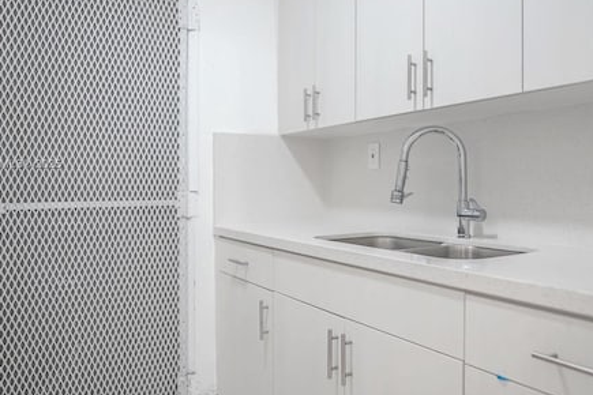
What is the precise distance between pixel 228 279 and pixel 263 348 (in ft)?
1.31

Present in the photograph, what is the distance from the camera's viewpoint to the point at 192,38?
2.34 m

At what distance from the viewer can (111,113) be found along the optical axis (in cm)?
216

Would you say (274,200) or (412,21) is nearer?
(412,21)

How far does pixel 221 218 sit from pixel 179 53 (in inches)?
31.4

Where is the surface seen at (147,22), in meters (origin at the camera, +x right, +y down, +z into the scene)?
(-0.66, -0.79, 2.21)

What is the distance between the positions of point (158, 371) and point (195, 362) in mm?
167

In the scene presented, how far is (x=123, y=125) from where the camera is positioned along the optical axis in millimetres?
2184

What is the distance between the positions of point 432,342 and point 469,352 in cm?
12

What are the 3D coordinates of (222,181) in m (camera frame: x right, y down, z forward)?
(-0.35, -0.08, 2.43)

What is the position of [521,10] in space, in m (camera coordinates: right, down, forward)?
(0.62, -0.52, 1.31)

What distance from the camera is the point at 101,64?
213cm

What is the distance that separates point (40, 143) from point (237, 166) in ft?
2.80

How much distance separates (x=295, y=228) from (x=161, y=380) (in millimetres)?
909

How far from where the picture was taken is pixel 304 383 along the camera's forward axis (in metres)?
1.75

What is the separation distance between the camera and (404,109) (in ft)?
5.70

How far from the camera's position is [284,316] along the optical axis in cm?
187

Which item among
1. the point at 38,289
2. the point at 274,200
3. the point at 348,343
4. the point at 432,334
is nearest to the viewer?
the point at 432,334

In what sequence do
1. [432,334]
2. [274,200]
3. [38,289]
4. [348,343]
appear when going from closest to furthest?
1. [432,334]
2. [348,343]
3. [38,289]
4. [274,200]

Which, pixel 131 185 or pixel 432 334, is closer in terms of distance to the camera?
pixel 432 334

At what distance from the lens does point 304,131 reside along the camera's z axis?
7.78ft

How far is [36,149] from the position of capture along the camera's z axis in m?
2.02

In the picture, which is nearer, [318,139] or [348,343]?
[348,343]
